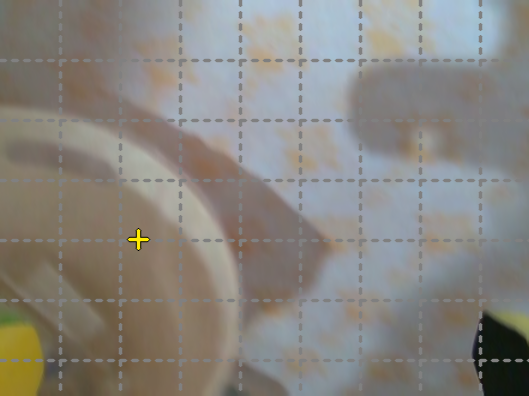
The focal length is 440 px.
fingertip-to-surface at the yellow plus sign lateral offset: Left by 103 mm.
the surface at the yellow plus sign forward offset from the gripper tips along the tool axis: 251 mm.
